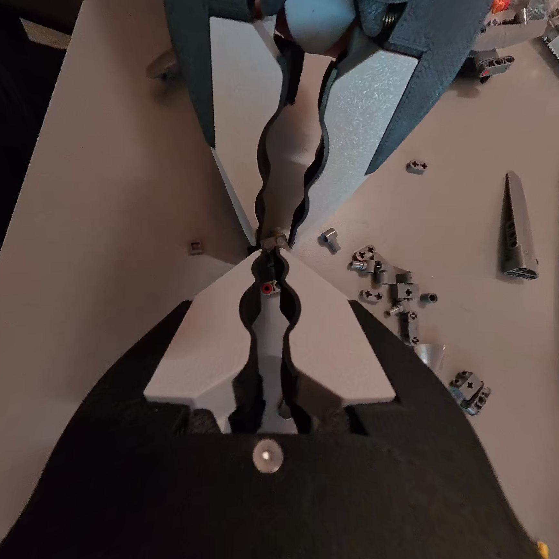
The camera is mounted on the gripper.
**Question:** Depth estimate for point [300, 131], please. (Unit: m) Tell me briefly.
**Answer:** Close to 0.184 m.

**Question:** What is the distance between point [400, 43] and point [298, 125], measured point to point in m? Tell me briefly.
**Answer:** roughly 0.114 m

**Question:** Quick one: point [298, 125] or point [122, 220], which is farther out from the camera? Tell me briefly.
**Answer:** point [298, 125]

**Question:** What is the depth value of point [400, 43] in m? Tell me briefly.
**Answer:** It's about 0.080 m away.

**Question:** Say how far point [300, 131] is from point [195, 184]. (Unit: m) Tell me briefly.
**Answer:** That's roughly 0.084 m.

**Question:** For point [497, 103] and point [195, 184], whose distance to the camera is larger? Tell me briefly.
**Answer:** Point [497, 103], by depth.

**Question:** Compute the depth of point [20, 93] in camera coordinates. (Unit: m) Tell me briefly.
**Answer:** 0.207 m, roughly.

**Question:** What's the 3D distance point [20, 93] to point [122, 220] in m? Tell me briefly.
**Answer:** About 0.179 m.

